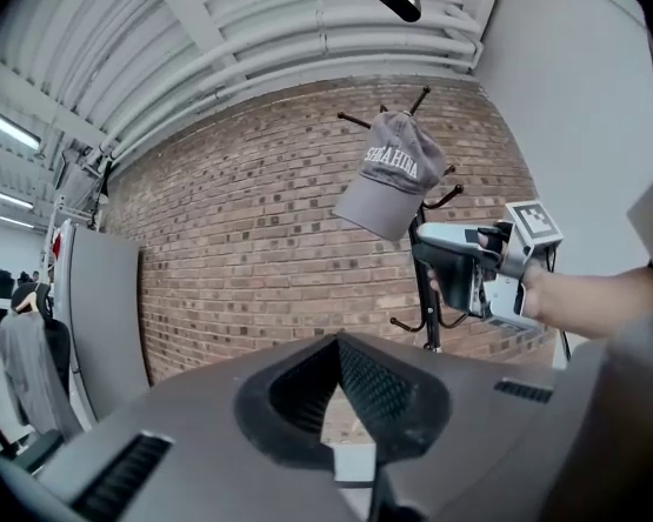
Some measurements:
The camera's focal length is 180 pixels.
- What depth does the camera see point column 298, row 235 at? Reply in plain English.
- 0.817 m or so.
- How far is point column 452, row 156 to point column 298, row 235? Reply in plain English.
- approx 0.907 m
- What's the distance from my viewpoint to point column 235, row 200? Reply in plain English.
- Looks like 0.900 m.
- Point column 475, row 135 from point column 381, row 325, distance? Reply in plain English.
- Roughly 1.194 m in a straight line.
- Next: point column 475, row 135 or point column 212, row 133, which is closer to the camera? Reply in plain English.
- Pretty sure it's point column 475, row 135.
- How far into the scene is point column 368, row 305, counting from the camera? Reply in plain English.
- Somewhere near 0.735 m.
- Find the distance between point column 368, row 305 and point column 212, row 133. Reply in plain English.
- I get 1.566 m.
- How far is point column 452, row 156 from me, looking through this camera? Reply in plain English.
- The camera is 0.713 m from point column 452, row 156.
